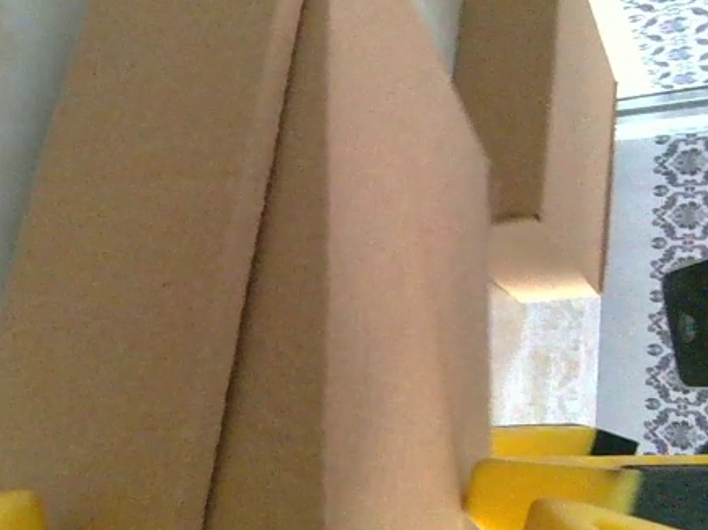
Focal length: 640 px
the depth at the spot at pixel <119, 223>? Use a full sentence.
The camera is separated from the spot at pixel <119, 223> by 10.5 centimeters.
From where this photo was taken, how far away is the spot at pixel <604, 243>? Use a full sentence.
From the viewpoint of this photo, the spot at pixel <604, 243> is 42.7 centimeters away.
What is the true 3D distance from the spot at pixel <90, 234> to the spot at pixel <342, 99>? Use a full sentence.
The spot at pixel <342, 99> lies at a distance from the spot at pixel <90, 234> of about 4.9 centimeters.
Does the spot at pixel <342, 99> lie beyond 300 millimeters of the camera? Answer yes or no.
No
